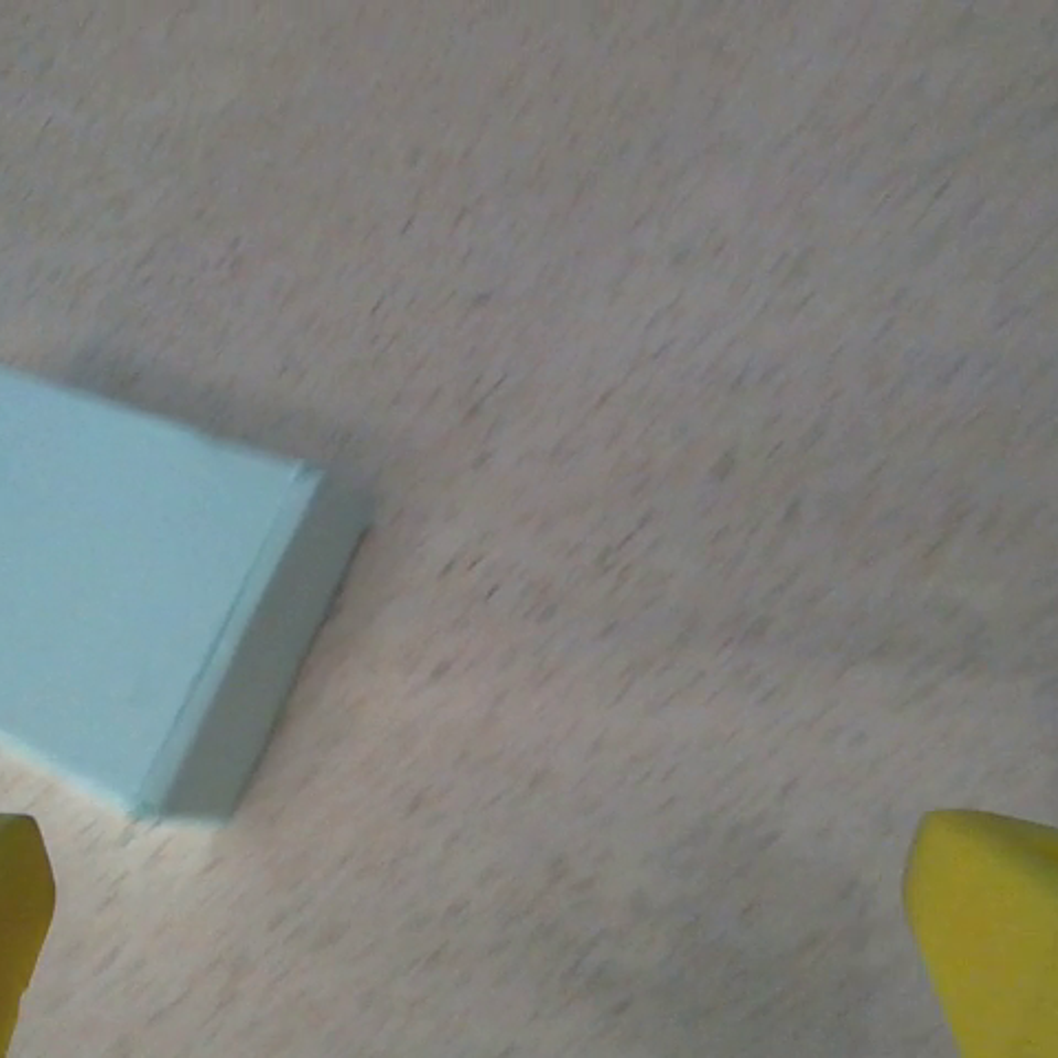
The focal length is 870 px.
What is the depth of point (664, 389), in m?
0.267
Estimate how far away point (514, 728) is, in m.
0.243
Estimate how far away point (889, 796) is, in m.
0.213
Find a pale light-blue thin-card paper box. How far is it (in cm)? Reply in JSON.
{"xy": [98, 583], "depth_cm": 24.7}
